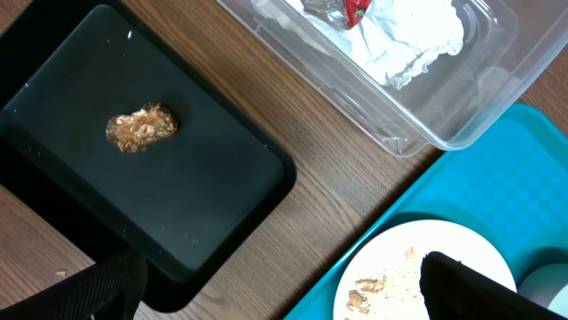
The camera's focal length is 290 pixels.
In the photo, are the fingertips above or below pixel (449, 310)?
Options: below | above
above
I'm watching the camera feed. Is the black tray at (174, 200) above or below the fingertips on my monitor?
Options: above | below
above
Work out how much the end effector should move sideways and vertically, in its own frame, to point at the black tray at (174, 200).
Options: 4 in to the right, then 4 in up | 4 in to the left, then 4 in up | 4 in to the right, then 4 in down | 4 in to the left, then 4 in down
4 in to the left, then 4 in down
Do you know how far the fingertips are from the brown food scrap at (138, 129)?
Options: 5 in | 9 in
9 in
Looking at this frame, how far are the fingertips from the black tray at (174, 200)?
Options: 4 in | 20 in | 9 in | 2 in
9 in
